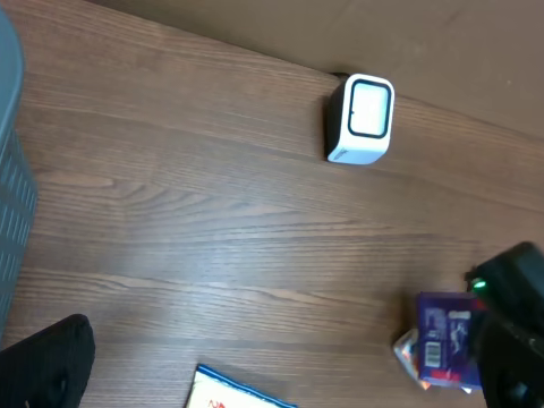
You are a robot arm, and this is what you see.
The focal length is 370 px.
Prompt: Width of the white barcode scanner greater than 20 centimetres? True or false?
Response: False.

Prompt: please estimate depth for the white barcode scanner
Reply in plain English.
Response: The white barcode scanner appears at a camera distance of 55.5 centimetres.

